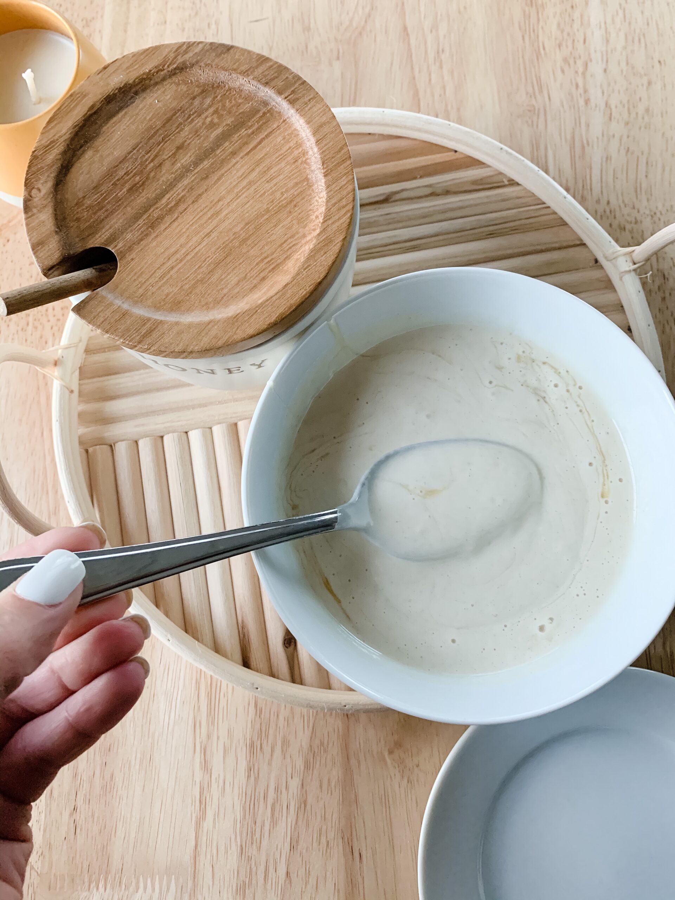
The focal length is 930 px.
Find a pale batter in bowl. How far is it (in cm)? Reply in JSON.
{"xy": [502, 571], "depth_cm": 32.3}
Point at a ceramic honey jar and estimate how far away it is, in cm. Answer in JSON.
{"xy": [196, 209], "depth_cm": 29.2}
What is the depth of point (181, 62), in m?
0.300
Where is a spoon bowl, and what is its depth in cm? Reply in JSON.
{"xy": [444, 497], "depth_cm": 32.2}
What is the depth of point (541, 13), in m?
0.415
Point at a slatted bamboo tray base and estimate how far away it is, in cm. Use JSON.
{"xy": [204, 431], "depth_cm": 35.2}
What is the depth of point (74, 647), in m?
0.340
